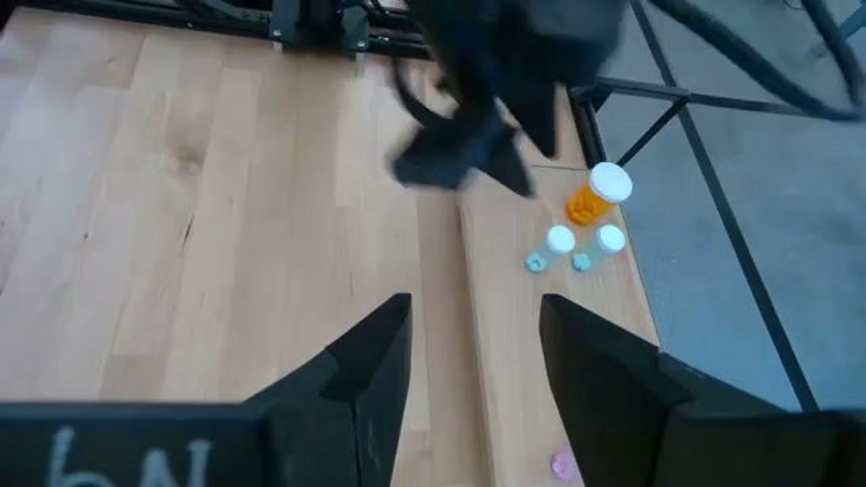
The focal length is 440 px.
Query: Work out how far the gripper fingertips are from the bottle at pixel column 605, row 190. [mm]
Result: 374 mm
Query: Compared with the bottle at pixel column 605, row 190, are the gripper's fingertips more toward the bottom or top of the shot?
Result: bottom
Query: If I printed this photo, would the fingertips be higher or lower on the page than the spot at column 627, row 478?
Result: higher
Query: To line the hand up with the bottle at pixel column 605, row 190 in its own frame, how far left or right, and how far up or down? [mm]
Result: 164 mm to the right / 54 mm down
